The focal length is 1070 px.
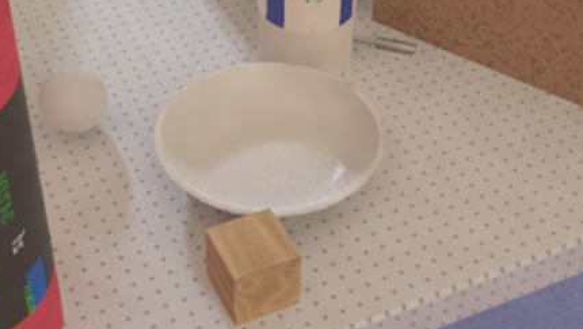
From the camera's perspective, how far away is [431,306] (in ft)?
1.803

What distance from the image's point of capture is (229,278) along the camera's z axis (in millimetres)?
511

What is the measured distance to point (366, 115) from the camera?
613mm

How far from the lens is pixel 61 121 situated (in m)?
0.606

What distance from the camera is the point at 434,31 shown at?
27.20 inches

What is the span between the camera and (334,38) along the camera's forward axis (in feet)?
2.127

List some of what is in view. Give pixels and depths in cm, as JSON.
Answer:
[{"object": "ball", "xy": [72, 98], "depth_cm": 60.0}, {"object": "bowl", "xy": [269, 138], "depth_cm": 62.3}]

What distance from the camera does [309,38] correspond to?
0.642 m
